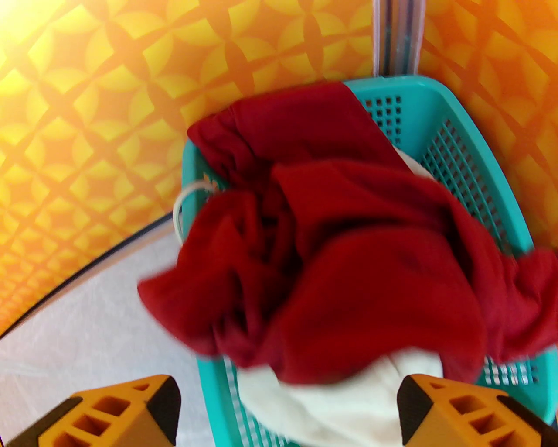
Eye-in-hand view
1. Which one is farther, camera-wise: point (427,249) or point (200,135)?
point (200,135)
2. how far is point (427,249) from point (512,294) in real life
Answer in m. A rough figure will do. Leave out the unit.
0.08
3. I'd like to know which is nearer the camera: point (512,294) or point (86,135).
point (512,294)
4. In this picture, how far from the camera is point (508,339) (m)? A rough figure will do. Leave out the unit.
0.13
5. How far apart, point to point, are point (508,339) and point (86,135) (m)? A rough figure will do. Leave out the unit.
0.37
